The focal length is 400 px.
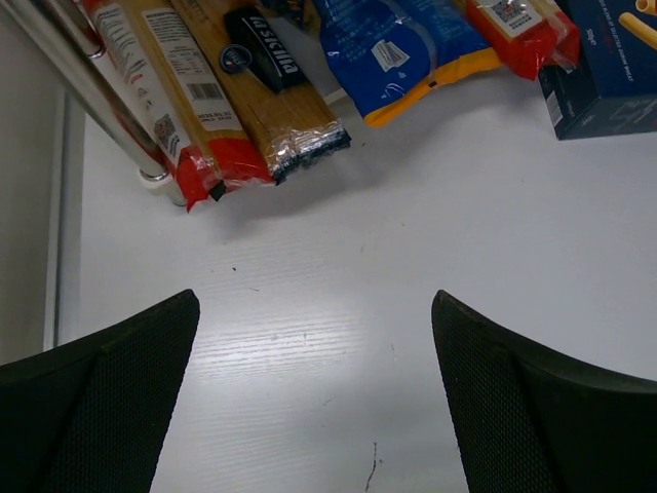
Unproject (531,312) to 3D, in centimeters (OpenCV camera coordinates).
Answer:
(19.7, 6.1, 39.0)

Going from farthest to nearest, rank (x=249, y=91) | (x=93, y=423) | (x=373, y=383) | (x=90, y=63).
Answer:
(x=373, y=383) > (x=249, y=91) > (x=90, y=63) > (x=93, y=423)

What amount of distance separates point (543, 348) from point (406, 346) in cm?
29.8

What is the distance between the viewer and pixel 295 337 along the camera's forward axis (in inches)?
15.07

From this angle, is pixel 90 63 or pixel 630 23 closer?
pixel 90 63

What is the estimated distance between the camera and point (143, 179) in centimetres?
35.7

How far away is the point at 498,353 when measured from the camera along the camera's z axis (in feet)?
0.29

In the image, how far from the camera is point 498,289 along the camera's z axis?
397 mm

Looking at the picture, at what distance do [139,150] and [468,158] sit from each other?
32.6 centimetres

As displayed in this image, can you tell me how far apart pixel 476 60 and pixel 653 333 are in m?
0.31

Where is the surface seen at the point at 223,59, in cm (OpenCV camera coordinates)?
(-9.4, -17.0, 35.7)

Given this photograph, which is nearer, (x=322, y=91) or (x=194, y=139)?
(x=194, y=139)

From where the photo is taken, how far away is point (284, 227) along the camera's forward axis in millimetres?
414

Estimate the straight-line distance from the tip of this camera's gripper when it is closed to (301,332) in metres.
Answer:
0.24

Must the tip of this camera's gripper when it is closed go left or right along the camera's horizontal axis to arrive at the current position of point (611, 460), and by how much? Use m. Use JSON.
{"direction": "right", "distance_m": 0.046}

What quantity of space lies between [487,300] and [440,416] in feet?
0.39

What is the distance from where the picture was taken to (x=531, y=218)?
16.47 inches

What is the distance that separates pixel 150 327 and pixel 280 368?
28.0 cm

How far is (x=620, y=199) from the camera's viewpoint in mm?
425

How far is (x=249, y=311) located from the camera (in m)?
0.39

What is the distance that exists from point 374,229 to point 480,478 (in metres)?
0.32

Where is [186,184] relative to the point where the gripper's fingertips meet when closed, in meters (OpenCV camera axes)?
(-0.108, -0.069, 0.173)

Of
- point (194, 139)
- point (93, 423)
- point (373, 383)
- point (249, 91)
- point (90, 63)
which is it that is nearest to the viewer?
point (93, 423)

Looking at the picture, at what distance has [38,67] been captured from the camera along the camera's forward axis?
479mm

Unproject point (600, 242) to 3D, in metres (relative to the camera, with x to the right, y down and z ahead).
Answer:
(0.280, -0.008, 0.411)

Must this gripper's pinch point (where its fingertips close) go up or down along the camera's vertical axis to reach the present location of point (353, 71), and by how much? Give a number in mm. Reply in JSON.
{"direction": "up", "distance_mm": 158}
